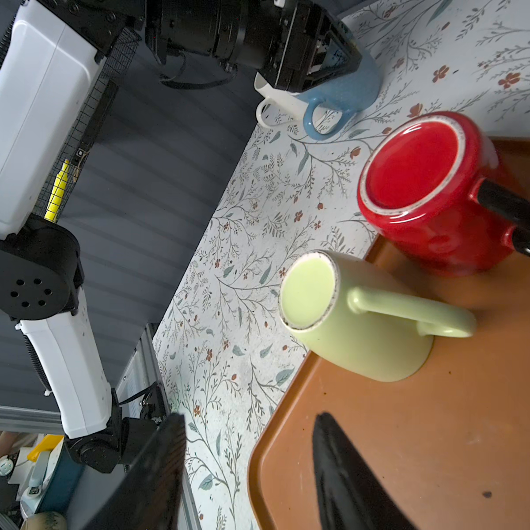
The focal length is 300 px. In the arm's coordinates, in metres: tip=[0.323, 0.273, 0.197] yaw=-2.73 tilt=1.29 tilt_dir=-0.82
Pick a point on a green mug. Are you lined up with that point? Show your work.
Green mug: at (349, 310)
Where the gripper would land if lowered vertically: (463, 465)
Gap right in the image ≈ -0.003 m
Gap up in the image ≈ 0.073 m
Image right, in the arm's axes = (cos(yaw), sin(yaw)) = (cos(-2.73), sin(-2.73)) = (-0.916, -0.400)
Image up, in the arm's axes = (-sin(yaw), cos(yaw)) = (0.400, -0.916)
Move = gap right × image right + gap up × image up = -0.003 × (-0.916, -0.400) + 0.073 × (0.400, -0.916) = (0.032, -0.066) m
New position = tip + move = (0.323, 0.273) + (0.032, -0.066) = (0.355, 0.207) m
Length of the move = √(0.032² + (-0.066)²) = 0.073 m
Lined up (within 0.02 m)? 0.073 ≥ 0.02, so no
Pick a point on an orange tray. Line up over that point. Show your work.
Orange tray: at (487, 449)
Where the gripper would land if lowered vertically: (463, 465)
Gap right in the image ≈ 0.017 m
Gap up in the image ≈ 0.007 m
Image right, in the arm's axes = (cos(yaw), sin(yaw)) = (cos(-2.73), sin(-2.73)) = (-0.916, -0.400)
Image up, in the arm's axes = (-sin(yaw), cos(yaw)) = (0.400, -0.916)
Move = gap right × image right + gap up × image up = 0.017 × (-0.916, -0.400) + 0.007 × (0.400, -0.916) = (-0.013, -0.013) m
New position = tip + move = (0.323, 0.273) + (-0.013, -0.013) = (0.310, 0.260) m
Length of the move = √((-0.013)² + (-0.013)²) = 0.018 m
Lined up already (within 0.02 m)? 0.018 < 0.02, so yes
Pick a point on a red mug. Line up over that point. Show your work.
Red mug: at (443, 201)
Where the gripper would land if lowered vertically: (463, 465)
Gap right in the image ≈ 0.068 m (as if seen from straight overhead; perspective puts the point's pixel left of the landing spot)
Gap up in the image ≈ 0.112 m
Image right, in the arm's axes = (cos(yaw), sin(yaw)) = (cos(-2.73), sin(-2.73)) = (-0.916, -0.400)
Image up, in the arm's axes = (-sin(yaw), cos(yaw)) = (0.400, -0.916)
Move = gap right × image right + gap up × image up = 0.068 × (-0.916, -0.400) + 0.112 × (0.400, -0.916) = (-0.017, -0.130) m
New position = tip + move = (0.323, 0.273) + (-0.017, -0.130) = (0.306, 0.143) m
Length of the move = √((-0.017)² + (-0.130)²) = 0.131 m
Lined up already (within 0.02 m)? 0.131 ≥ 0.02, so no
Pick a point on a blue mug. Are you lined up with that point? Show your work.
Blue mug: at (349, 92)
Where the gripper would land if lowered vertically: (463, 465)
Gap right in the image ≈ 0.037 m (as if seen from straight overhead; perspective puts the point's pixel left of the landing spot)
Gap up in the image ≈ 0.354 m
Image right, in the arm's axes = (cos(yaw), sin(yaw)) = (cos(-2.73), sin(-2.73)) = (-0.916, -0.400)
Image up, in the arm's axes = (-sin(yaw), cos(yaw)) = (0.400, -0.916)
Move = gap right × image right + gap up × image up = 0.037 × (-0.916, -0.400) + 0.354 × (0.400, -0.916) = (0.108, -0.339) m
New position = tip + move = (0.323, 0.273) + (0.108, -0.339) = (0.431, -0.066) m
Length of the move = √(0.108² + (-0.339)²) = 0.356 m
Lined up (within 0.02 m)? 0.356 ≥ 0.02, so no
